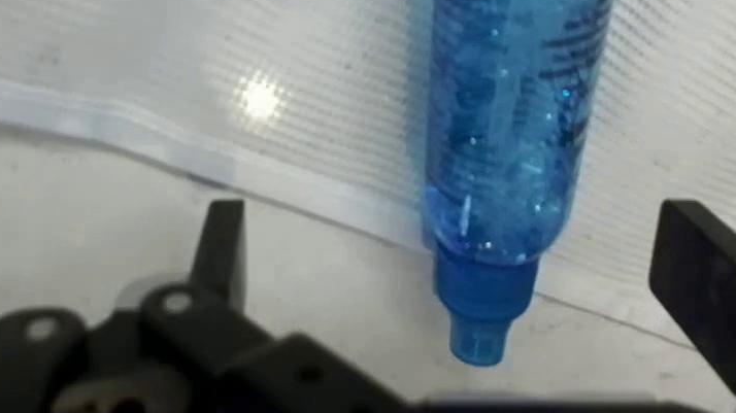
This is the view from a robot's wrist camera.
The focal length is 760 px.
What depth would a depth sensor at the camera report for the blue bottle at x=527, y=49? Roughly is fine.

13 centimetres

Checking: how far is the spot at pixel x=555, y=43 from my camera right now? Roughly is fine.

13 centimetres

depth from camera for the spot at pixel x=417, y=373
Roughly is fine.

22 centimetres

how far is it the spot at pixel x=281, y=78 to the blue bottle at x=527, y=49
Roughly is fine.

5 centimetres

